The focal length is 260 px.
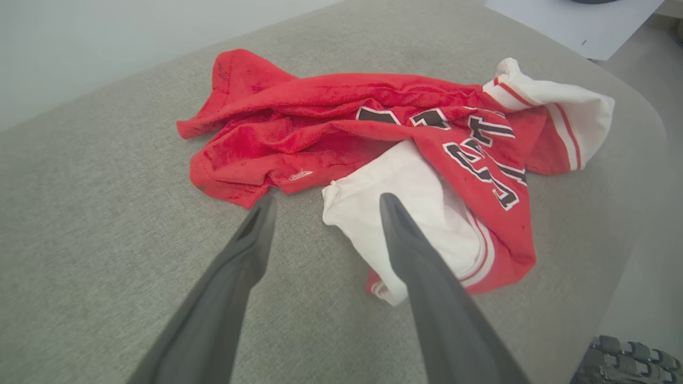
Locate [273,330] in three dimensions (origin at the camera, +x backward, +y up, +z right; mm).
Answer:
(-161, -92, -41)

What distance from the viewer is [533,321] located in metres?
0.186

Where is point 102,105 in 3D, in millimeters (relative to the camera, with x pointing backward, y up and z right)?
(-274, 85, -257)

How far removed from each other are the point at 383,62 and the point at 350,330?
0.291m

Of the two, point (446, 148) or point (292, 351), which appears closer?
point (292, 351)

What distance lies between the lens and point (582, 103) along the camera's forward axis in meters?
0.212

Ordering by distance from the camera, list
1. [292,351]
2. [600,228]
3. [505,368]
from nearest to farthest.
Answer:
[505,368], [292,351], [600,228]

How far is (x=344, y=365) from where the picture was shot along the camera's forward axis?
0.514 ft

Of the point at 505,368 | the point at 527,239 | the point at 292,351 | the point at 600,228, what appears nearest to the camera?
the point at 505,368

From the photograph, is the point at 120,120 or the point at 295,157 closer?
the point at 295,157

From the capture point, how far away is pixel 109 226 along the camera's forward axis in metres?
0.189

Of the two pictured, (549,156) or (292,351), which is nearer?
(292,351)

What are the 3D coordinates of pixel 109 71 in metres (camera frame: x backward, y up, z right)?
(-0.419, 0.187, -0.385)

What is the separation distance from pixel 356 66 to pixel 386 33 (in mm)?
100

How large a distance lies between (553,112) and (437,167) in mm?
148

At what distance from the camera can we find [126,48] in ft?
1.361

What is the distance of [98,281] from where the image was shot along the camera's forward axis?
0.167 metres

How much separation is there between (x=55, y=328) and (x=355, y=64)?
0.346 meters

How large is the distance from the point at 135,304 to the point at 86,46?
1.458ft

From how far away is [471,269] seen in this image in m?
0.150

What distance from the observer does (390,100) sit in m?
0.238

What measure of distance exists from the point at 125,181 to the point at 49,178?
74 millimetres

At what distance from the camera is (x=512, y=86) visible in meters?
0.225
